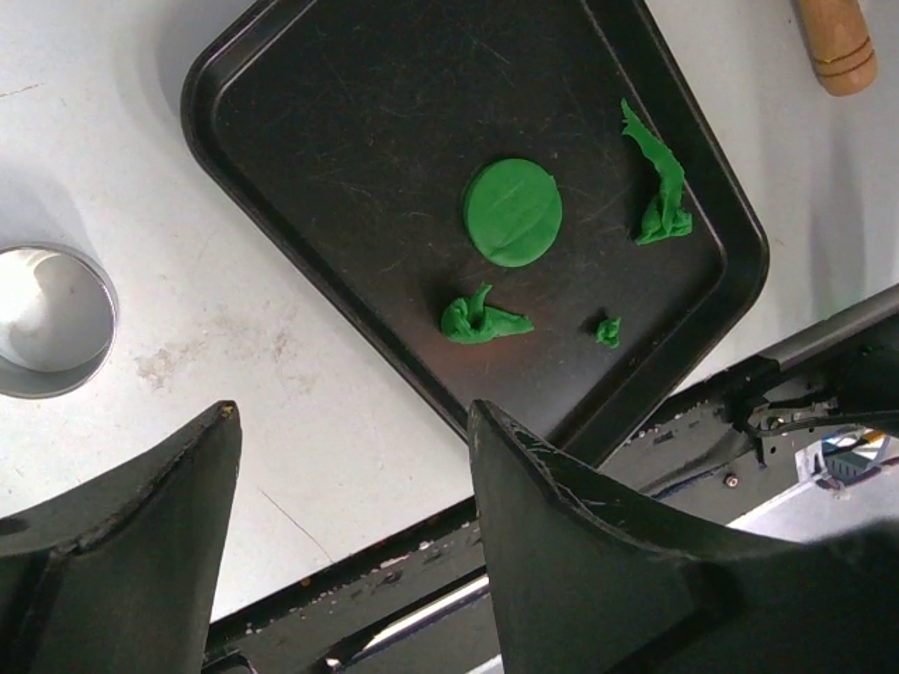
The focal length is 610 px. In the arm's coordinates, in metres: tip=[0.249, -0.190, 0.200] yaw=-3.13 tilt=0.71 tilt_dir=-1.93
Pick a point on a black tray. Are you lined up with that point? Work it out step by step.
Black tray: at (360, 98)
Where the gripper would land if lowered vertically: (250, 293)
Error right in the picture ≈ 0.062 m
Error up in the picture ≈ 0.102 m
Picture right, in the arm's axes = (cos(yaw), sin(yaw)) = (cos(-3.13), sin(-3.13)) = (-1.000, -0.012)
Picture up, in the arm's axes = (-sin(yaw), cos(yaw)) = (0.012, -1.000)
Move = error right × picture right + error up × picture up = 0.062 × (-1.000, -0.012) + 0.102 × (0.012, -1.000) = (-0.061, -0.103) m
New position = tip + move = (0.249, -0.190) + (-0.061, -0.103) = (0.188, -0.293) m
Distance to move = √((-0.061)² + (-0.103)²) = 0.120 m
Lined up (within 0.02 m)? 0.120 ≥ 0.02, so no
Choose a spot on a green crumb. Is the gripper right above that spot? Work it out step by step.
Green crumb: at (475, 322)
Where the gripper would land if lowered vertically: (250, 293)
Error right in the picture ≈ 0.129 m
Error up in the picture ≈ -0.021 m
Picture right, in the arm's axes = (cos(yaw), sin(yaw)) = (cos(-3.13), sin(-3.13)) = (-1.000, -0.012)
Picture up, in the arm's axes = (-sin(yaw), cos(yaw)) = (0.012, -1.000)
Move = error right × picture right + error up × picture up = 0.129 × (-1.000, -0.012) + (-0.021) × (0.012, -1.000) = (-0.129, 0.019) m
New position = tip + move = (0.249, -0.190) + (-0.129, 0.019) = (0.120, -0.171) m
Distance to move = √((-0.129)² + 0.019²) = 0.130 m
Lined up (within 0.02 m)? 0.130 ≥ 0.02, so no
